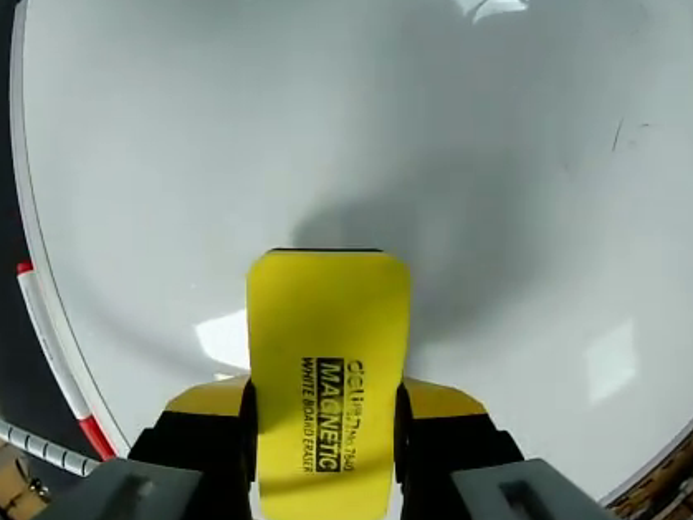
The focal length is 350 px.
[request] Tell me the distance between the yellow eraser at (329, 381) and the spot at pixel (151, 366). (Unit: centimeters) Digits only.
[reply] 12
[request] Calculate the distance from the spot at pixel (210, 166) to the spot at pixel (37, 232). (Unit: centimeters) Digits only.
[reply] 13
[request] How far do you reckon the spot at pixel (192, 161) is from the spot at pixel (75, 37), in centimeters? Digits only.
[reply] 14
